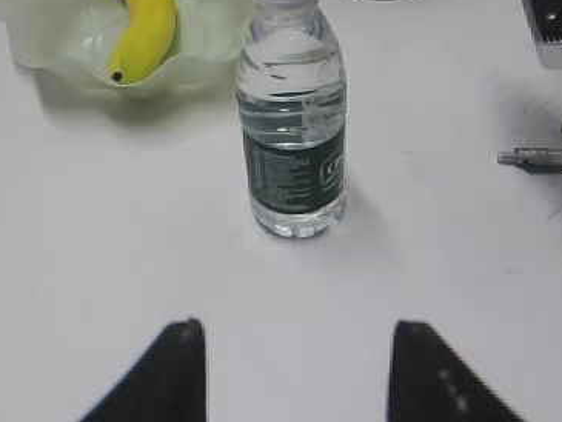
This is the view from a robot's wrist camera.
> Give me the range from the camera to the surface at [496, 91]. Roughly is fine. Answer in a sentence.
From where the picture was taken, the surface at [496, 91] is about 0.53m away.
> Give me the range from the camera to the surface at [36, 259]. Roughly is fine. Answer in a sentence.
From where the picture was taken, the surface at [36, 259] is about 0.45m away.
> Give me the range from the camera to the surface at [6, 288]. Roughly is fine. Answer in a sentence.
From where the picture was taken, the surface at [6, 288] is about 0.44m away.
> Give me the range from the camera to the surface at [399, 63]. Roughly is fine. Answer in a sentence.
From where the picture was taken, the surface at [399, 63] is about 0.56m away.
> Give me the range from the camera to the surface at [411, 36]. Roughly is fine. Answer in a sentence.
From where the picture was taken, the surface at [411, 36] is about 0.58m away.
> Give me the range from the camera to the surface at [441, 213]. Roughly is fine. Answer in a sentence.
From where the picture was taken, the surface at [441, 213] is about 0.46m away.
